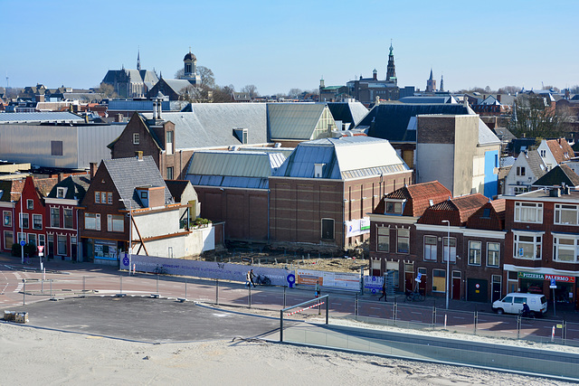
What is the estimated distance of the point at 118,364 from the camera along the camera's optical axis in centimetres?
4478

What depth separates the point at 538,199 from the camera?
184 feet

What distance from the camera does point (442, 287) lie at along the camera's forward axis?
6044cm

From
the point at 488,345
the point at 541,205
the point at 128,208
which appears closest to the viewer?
the point at 488,345

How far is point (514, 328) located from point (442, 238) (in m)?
10.8

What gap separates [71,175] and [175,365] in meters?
39.8

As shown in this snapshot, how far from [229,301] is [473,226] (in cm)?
1871

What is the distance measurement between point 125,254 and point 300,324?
2480cm

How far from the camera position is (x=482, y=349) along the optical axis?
151 ft

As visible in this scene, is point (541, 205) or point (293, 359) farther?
point (541, 205)

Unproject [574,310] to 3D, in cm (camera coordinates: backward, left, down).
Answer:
(-5522, -1952, 804)

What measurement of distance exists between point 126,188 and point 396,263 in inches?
1052

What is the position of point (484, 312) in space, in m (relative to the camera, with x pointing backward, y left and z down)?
(-55.44, -13.38, 8.20)

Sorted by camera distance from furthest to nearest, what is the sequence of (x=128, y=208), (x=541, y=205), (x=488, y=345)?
1. (x=128, y=208)
2. (x=541, y=205)
3. (x=488, y=345)

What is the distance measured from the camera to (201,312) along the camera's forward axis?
56.3m

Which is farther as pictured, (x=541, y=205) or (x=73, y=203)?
(x=73, y=203)

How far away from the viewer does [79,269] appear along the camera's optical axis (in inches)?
2820

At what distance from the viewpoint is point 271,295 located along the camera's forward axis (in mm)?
61156

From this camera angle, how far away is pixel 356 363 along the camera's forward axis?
45.8m

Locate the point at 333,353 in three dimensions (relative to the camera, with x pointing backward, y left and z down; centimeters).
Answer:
(-4750, -258, 947)

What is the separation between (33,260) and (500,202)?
43224 mm

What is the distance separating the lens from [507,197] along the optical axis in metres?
57.0

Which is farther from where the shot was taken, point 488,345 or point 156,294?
point 156,294
